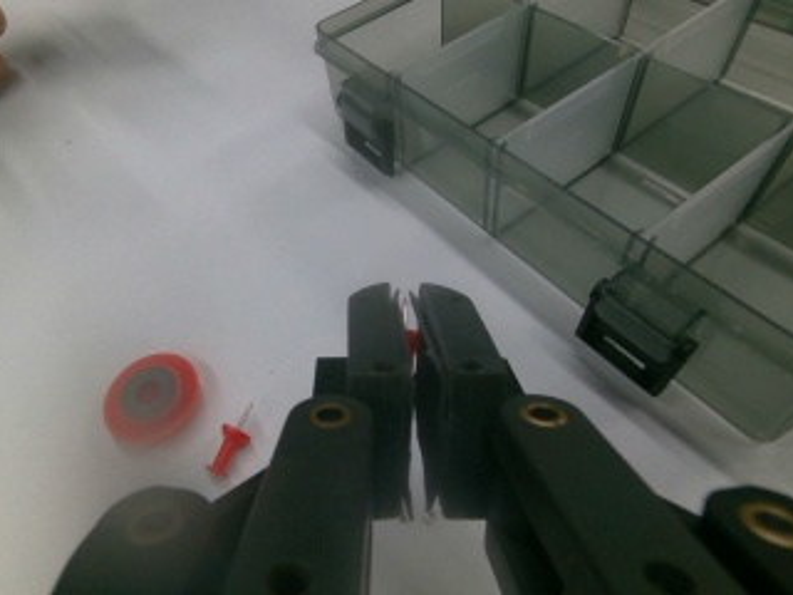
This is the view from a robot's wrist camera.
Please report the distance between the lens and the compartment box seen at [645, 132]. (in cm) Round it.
That's 19 centimeters.
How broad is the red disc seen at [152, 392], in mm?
28 millimeters or so.
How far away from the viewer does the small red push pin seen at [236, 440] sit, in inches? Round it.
The camera is 6 inches from the small red push pin seen at [236, 440].
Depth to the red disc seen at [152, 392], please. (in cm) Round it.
Somewhere near 16 centimeters.
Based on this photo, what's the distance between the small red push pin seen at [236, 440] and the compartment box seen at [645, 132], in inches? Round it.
Approximately 7 inches.
